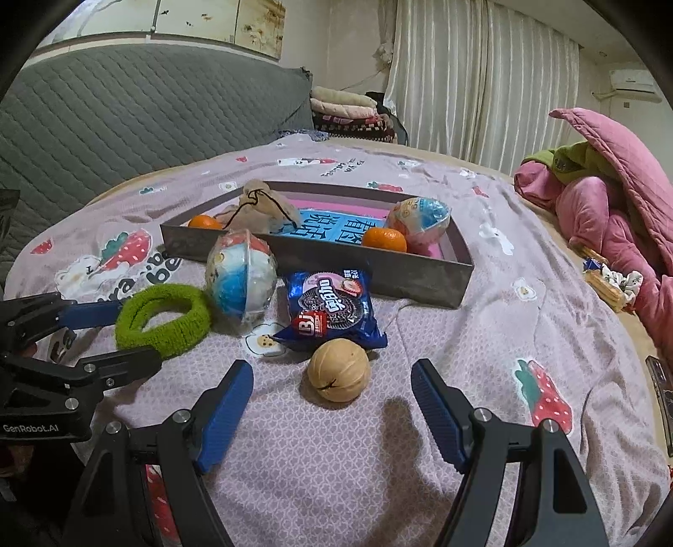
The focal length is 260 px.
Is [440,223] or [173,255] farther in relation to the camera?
[173,255]

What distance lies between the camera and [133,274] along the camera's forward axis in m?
0.206

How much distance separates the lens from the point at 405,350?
15.7 centimetres

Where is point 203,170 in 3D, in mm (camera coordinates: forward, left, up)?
(589, 360, 342)

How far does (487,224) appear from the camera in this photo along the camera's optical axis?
1.252 ft

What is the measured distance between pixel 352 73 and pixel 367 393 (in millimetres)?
3085

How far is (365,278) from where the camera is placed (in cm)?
18.0

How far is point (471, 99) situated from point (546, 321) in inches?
111.47

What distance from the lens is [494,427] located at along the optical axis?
63 millimetres

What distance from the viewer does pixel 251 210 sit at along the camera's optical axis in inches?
9.90

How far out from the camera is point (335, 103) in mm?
1586

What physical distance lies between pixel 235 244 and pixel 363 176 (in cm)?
48.6

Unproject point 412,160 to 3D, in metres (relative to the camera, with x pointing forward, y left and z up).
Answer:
(0.823, -0.284, 0.491)

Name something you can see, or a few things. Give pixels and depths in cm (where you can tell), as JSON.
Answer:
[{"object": "phone", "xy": [663, 387]}, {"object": "blue Oreo packet", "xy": [330, 307], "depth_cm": 15.3}, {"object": "grey headboard", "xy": [126, 110]}, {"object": "walnut", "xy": [339, 370], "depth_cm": 12.1}]

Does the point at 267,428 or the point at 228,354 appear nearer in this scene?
the point at 267,428

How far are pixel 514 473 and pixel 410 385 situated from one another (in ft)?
0.273

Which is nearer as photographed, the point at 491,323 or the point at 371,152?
the point at 491,323

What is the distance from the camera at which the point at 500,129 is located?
185.7 cm
